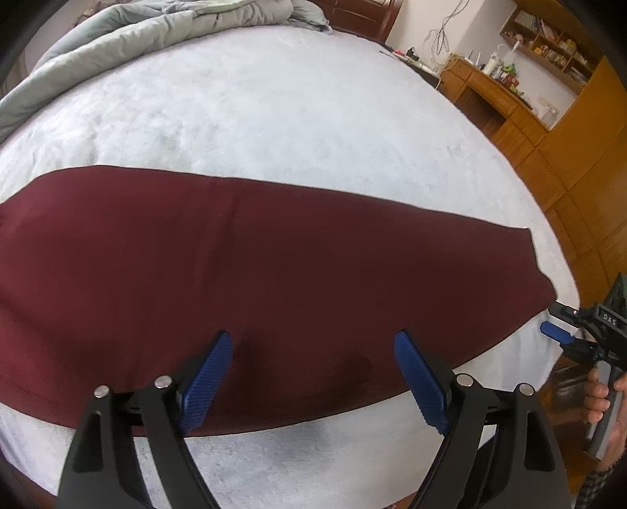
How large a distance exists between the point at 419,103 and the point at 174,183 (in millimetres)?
567

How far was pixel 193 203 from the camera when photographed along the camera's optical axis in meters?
0.148

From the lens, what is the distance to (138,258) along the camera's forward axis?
120 millimetres

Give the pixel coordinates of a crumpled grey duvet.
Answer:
(129, 31)

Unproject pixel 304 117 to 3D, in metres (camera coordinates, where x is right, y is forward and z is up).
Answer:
(-0.009, 0.255, 0.184)

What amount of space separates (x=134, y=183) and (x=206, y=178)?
62mm

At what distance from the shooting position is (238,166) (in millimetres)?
181

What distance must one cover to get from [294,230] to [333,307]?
56mm

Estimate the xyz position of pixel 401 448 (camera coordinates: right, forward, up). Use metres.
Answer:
(0.055, 0.109, -0.112)

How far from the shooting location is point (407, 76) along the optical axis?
65.5 centimetres

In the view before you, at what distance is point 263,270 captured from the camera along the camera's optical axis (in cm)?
13.8

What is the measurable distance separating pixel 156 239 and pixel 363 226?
142mm

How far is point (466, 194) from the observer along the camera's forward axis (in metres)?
0.259

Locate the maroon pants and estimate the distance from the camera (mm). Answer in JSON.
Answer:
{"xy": [274, 258], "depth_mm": 143}

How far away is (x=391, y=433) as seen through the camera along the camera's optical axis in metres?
0.113

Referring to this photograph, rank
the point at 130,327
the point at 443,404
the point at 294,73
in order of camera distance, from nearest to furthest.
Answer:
1. the point at 443,404
2. the point at 130,327
3. the point at 294,73

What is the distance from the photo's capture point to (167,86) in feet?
0.821

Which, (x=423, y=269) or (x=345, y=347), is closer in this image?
(x=345, y=347)

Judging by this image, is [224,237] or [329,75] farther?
[329,75]

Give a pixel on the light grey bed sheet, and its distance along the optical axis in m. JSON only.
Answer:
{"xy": [274, 98], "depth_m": 0.275}
